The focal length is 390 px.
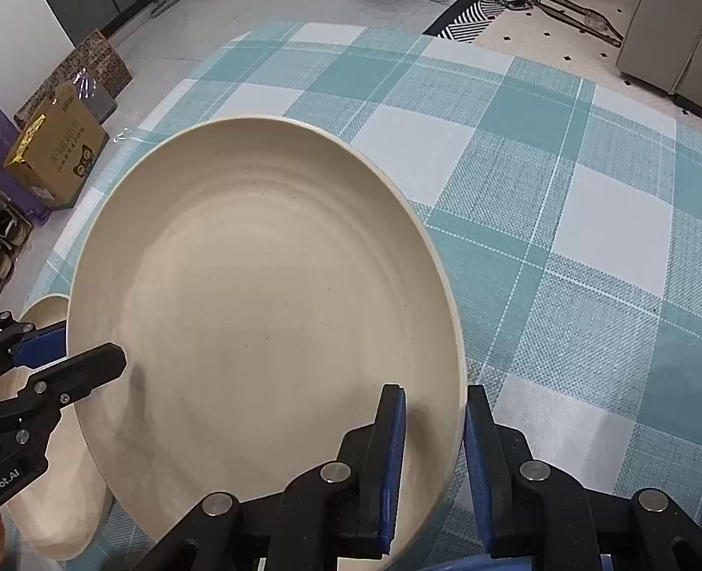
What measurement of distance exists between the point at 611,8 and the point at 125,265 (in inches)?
67.79

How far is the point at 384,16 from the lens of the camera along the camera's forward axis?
44.29 inches

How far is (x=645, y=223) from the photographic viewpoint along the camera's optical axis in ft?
0.632

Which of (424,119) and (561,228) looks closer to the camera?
(561,228)

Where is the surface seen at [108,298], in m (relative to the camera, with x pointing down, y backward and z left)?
(0.005, -0.176, 0.130)

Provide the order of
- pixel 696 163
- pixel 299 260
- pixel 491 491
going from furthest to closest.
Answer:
pixel 696 163 → pixel 299 260 → pixel 491 491

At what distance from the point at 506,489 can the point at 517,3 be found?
1532 millimetres

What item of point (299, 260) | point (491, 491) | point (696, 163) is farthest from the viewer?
point (696, 163)

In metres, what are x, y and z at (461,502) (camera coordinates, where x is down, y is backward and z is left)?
(0.104, -0.161, -0.049)

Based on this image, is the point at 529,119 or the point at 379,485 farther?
the point at 529,119

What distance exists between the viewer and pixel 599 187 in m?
0.209

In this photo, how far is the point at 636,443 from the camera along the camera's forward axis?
0.484 feet

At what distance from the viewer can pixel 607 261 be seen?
190mm

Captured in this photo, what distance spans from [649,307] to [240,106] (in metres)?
0.350

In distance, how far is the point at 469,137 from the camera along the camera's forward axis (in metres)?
0.245

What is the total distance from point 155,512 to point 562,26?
1489 mm

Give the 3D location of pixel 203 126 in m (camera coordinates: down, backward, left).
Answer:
(-0.067, -0.149, 0.066)

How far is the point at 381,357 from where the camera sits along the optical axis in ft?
0.452

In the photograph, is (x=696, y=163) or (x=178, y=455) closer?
(x=178, y=455)

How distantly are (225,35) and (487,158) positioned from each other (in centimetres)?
156.5

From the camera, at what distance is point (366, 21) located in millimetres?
1128

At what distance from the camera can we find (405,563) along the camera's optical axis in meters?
0.154

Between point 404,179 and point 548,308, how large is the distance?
11.9 centimetres
